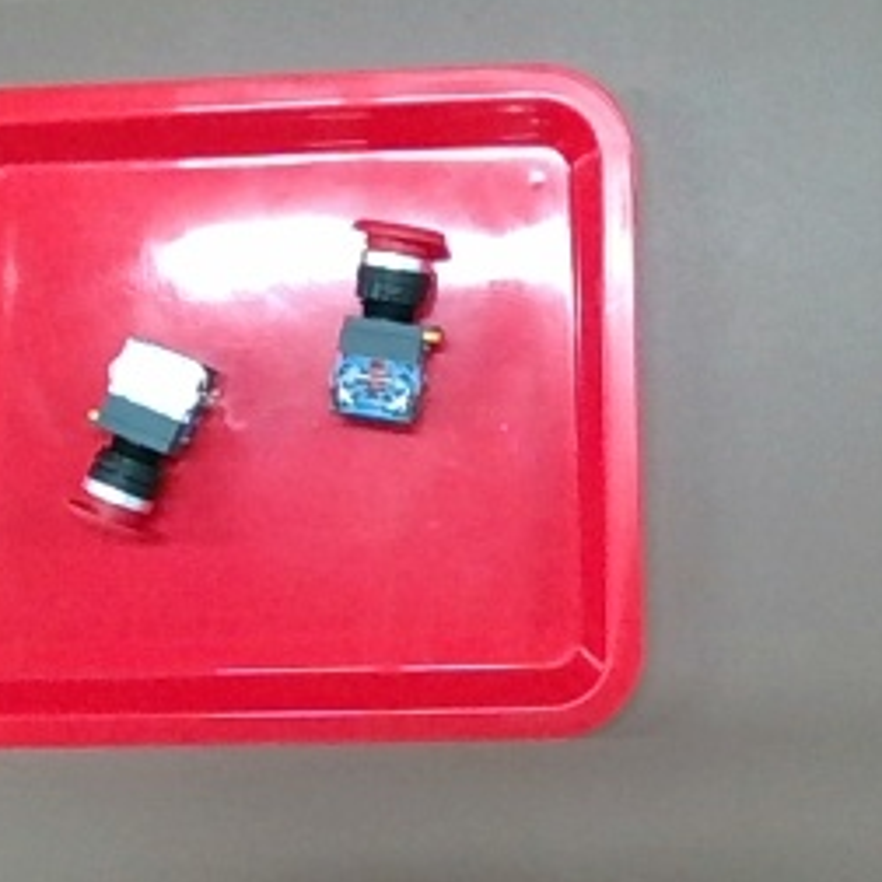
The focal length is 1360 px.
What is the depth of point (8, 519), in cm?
57.9
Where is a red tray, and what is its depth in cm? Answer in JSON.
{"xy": [330, 582], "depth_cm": 57.7}
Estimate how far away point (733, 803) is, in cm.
57.9
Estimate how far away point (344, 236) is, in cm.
56.0
